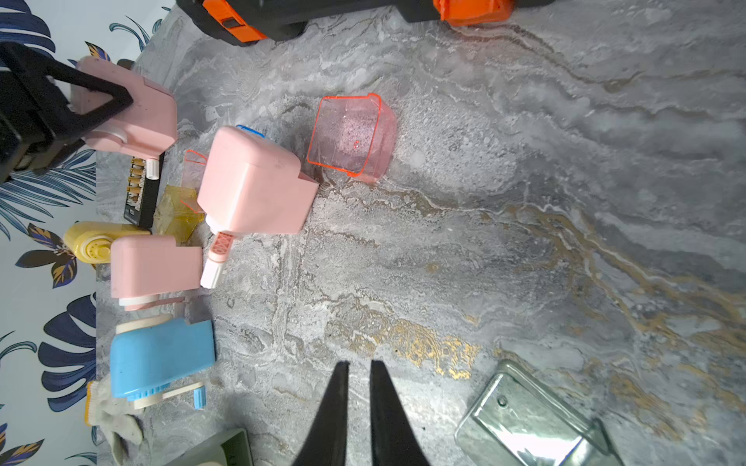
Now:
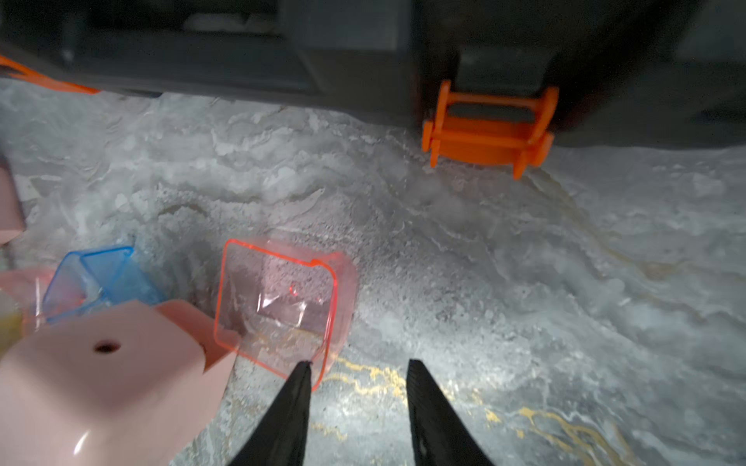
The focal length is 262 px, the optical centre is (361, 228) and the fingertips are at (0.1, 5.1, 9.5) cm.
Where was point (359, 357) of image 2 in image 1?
[394, 186]
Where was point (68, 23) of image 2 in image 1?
out of view
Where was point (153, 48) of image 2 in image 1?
out of view
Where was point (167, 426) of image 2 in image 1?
[276, 197]
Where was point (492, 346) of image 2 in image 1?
[487, 163]
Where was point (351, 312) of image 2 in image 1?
[391, 154]
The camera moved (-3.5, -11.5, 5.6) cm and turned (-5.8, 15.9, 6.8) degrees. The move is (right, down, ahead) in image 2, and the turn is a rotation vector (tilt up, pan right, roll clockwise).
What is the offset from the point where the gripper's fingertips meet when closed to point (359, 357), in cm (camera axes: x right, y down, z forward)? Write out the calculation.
In image 1: (394, 186)
Lens distortion: small
Without the rotation = (394, 186) rotated by (5.8, -15.9, -6.8) degrees = (314, 158)
Disparity in y = 158 - 357 = -199 px
Pixels from centre = 158 - 228 = -70 px
Depth = (focal length · move down - pixels from centre · move ahead) / disparity = (262 · (-11.5) - (-70) · 5.6) / (-199) = (-3013 - (-392)) / (-199) = -2621 / (-199) = 13.2 cm
Right of the camera ≈ -0.1 cm
Down from the camera ≈ 6.1 cm
From the fingertips = (right, down, depth) - fingertips = (-0.1, 6.1, 13.2) - (0.1, 5.1, 9.5) = (-0.2, 1.0, 3.7) cm
Between the fingers? no
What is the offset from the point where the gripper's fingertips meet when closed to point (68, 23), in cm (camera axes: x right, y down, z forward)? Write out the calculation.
In image 1: out of view, so can't triangulate
Depth ≈ 11.0 cm
Right of the camera ≈ -12.4 cm
Down from the camera ≈ -8.1 cm
From the fingertips = (right, down, depth) - fingertips = (-12.4, -8.1, 11.0) - (0.1, 5.1, 9.5) = (-12.5, -13.2, 1.5) cm
Between the fingers? no
